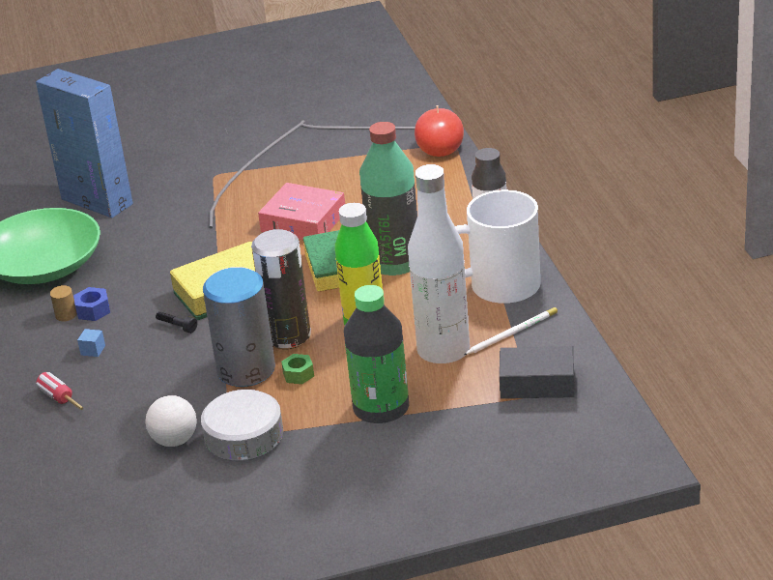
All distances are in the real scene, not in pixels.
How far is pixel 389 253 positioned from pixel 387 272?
2.7 centimetres

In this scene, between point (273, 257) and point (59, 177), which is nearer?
point (273, 257)

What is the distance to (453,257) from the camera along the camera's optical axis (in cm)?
189.5

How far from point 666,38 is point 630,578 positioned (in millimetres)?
1615

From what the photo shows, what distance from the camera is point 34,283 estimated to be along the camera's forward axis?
214.2 cm

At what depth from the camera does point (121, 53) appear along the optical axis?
2.672 m

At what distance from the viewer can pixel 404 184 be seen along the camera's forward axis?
205.5 centimetres

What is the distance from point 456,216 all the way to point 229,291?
1.370 ft

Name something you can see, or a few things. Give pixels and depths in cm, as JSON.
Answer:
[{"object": "box", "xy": [536, 372], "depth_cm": 188.8}, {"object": "ball", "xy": [171, 420], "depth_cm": 185.2}]

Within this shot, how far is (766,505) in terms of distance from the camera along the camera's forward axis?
118.12 inches

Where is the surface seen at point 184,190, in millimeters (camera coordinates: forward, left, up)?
(2323, 267, 131)

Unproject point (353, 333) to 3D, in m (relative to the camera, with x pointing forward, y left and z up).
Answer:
(1.838, 0.035, -0.045)

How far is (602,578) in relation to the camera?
288.8 cm

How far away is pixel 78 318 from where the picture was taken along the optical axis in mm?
2097

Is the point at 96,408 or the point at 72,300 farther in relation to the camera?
the point at 72,300

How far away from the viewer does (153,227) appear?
7.394ft

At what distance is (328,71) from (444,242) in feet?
2.457

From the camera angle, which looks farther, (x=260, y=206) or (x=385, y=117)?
(x=385, y=117)
